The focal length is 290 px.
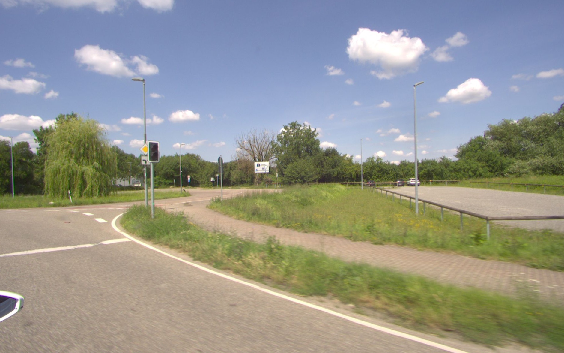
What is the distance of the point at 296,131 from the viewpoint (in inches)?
2879

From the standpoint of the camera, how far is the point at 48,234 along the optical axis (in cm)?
884

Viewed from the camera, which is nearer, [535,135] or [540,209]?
[540,209]

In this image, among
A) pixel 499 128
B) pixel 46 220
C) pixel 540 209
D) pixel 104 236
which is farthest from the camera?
pixel 499 128

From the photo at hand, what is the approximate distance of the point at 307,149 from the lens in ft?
239

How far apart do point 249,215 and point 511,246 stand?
31.1ft

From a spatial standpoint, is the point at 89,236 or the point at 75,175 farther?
the point at 75,175

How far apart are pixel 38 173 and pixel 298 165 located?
45441mm

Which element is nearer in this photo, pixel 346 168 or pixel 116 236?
pixel 116 236

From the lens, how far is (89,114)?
34.1 metres

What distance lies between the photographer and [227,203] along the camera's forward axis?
1866 centimetres

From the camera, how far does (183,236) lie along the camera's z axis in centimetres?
713

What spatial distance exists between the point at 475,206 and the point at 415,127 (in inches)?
374

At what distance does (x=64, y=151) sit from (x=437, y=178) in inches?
2499

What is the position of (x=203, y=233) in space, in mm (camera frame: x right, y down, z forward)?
(-2118, 1466, 7943)

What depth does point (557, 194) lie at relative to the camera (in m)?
31.3

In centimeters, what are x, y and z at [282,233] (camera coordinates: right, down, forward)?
(0, 169, 902)

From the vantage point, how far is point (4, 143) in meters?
46.4

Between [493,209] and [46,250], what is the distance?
80.0 ft

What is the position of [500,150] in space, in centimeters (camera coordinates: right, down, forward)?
(4917, -569, 6596)

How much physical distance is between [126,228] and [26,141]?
169ft

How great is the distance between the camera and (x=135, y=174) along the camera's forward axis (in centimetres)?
7903

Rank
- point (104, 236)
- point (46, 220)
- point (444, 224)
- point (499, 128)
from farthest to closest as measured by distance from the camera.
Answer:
point (499, 128)
point (444, 224)
point (46, 220)
point (104, 236)
